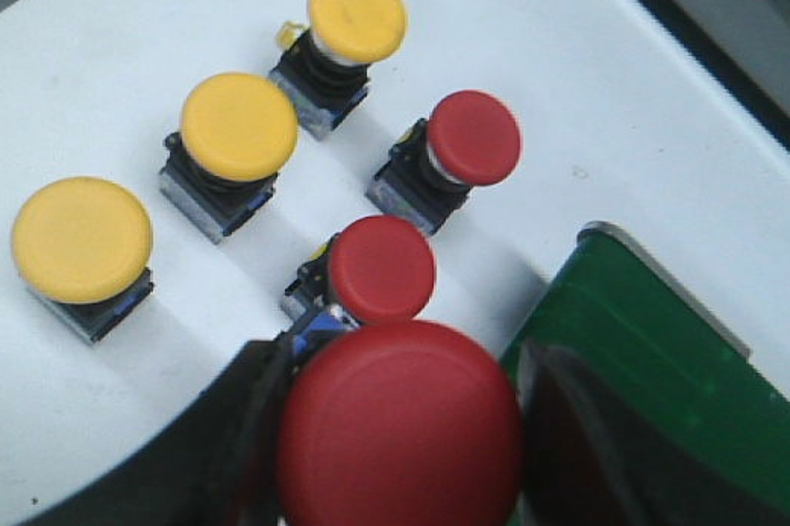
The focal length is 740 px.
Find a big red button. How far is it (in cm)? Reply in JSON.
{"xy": [399, 450], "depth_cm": 10.5}
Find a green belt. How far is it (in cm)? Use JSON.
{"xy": [678, 393], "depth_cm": 28.2}
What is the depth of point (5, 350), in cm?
26.9
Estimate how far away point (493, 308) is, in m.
0.344
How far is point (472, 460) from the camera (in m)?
0.107
